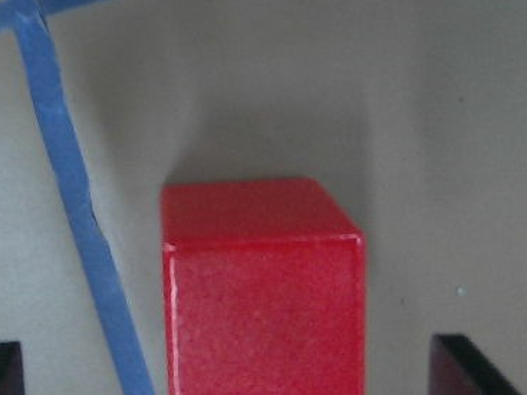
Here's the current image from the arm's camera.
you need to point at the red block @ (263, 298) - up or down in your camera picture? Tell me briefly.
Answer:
Shift up, then it points at the red block @ (263, 298).
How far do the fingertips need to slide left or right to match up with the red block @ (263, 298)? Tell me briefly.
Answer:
About 10 millimeters right.
